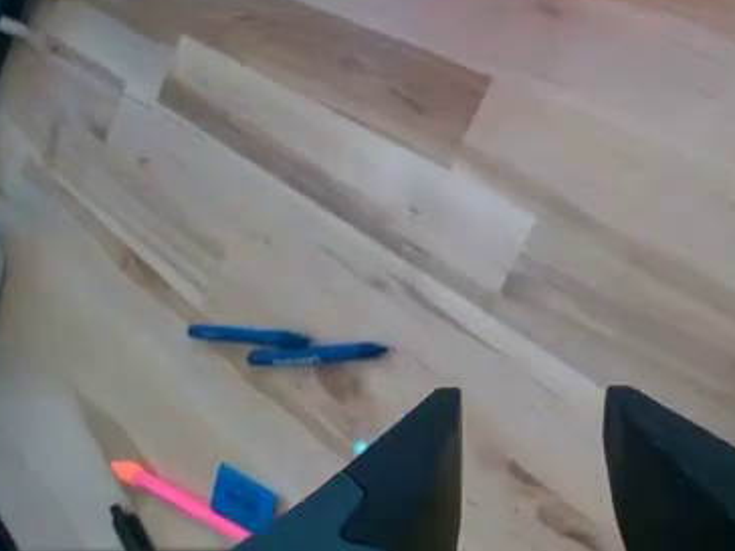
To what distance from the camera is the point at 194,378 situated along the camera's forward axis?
1.253 feet

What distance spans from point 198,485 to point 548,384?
0.706ft

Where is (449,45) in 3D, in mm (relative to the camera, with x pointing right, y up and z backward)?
(38, 104, -297)

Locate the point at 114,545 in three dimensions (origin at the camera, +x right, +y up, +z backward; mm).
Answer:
(-149, -162, -413)

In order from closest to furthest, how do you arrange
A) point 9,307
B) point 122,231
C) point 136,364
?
point 136,364 < point 122,231 < point 9,307

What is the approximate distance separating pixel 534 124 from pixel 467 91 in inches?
1.52

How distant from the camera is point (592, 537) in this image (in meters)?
0.224

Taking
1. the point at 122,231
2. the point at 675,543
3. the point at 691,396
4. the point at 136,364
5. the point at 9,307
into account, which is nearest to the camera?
the point at 675,543

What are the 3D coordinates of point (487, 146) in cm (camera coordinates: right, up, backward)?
(5.2, 5.5, -27.6)

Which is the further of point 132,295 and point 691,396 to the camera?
point 132,295

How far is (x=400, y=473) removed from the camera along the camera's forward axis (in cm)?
7.3

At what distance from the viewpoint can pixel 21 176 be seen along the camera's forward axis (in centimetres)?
54.8

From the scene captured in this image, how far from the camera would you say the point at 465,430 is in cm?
26.5

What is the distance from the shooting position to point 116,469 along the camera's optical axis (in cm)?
40.8

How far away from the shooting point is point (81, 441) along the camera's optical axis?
449mm

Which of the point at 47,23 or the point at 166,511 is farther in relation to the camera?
the point at 47,23

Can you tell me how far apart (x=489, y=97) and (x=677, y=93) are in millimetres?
81

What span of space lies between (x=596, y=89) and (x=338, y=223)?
138mm

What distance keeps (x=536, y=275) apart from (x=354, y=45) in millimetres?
159

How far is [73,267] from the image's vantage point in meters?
0.481

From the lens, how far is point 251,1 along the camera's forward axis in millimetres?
393

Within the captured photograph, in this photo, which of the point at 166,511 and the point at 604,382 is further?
the point at 166,511

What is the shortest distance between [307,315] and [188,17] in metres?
0.219
